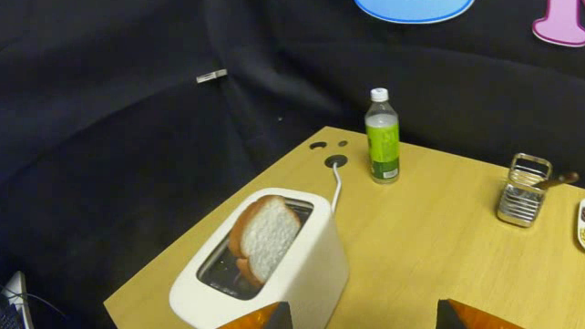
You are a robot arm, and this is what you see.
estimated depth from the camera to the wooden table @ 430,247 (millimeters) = 424
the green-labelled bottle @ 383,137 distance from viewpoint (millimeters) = 532
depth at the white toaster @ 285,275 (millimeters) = 259
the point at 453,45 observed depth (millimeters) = 518
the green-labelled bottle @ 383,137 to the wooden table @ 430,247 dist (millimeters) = 244
